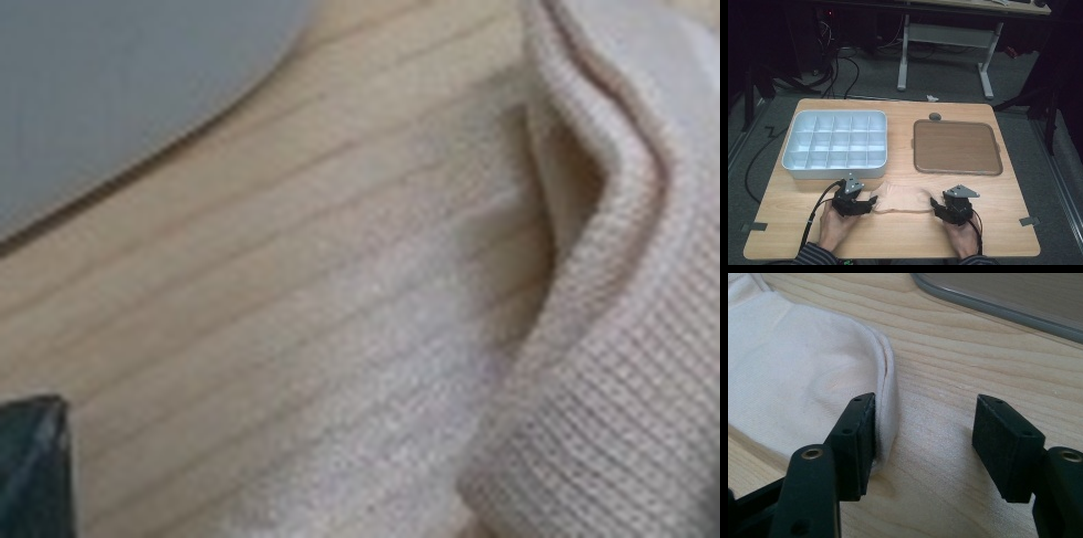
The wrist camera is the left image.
dist the spot at (381, 84) to the ribbed cuff at (673, 342) (m)? Roughly is fine.
Answer:
0.06 m
Is the ribbed cuff at (673, 342) more remote from the camera than the spot at (377, 491)? Yes or no?
Answer:
no
The spot at (409, 529): how much farther than the spot at (623, 387) (m)? Roughly is fine.
Answer:
0.02 m
what depth is the spot at (700, 430) at
Answer in m. Roughly is fine.
Answer:
0.09 m
How far into the scene is the spot at (381, 84), counting from the camera (m)? Roughly is fine.
Answer:
0.15 m
How far back from the lens is the spot at (661, 140) (m)? Roughly is fine.
Answer:
0.10 m
Give me the range from the camera to the spot at (612, 496). Answer in m. Roughly is fine.
Answer:
0.09 m
How long would a straight line from the spot at (377, 491) to the spot at (612, 496) be (m)? Roughly is fine.
Answer:
0.03 m
